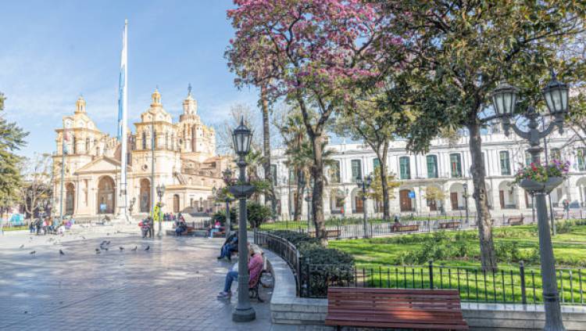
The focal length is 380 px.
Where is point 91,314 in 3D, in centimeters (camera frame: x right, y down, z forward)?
(-366, 271, 696)

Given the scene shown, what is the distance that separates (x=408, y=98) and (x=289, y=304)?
607 centimetres

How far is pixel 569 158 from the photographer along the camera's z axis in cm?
3900

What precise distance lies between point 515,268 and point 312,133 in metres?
7.44

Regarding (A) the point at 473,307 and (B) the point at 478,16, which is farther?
(B) the point at 478,16

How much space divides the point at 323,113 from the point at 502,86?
849 centimetres

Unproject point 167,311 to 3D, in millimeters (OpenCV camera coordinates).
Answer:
(-2326, 2695, 7117)

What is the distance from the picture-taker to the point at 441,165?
48.8 meters

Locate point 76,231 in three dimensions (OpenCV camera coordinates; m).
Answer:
(-19.35, 5.88, 34.38)

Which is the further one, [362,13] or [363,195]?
[363,195]

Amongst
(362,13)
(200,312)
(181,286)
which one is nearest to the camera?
(200,312)

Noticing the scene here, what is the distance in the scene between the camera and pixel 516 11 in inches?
307

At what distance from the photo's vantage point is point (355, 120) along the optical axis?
23.3m

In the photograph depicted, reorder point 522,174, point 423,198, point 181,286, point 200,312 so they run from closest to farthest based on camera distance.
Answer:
point 522,174, point 200,312, point 181,286, point 423,198

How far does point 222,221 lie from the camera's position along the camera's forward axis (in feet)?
83.0

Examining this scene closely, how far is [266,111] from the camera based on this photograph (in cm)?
2486

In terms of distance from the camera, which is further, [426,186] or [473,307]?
[426,186]

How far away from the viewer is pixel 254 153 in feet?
82.6

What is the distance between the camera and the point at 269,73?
1313 centimetres

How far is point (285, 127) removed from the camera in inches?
1106

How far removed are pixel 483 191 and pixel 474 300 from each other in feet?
11.1

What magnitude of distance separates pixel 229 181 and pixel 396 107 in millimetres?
10271

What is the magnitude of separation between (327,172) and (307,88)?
119 feet
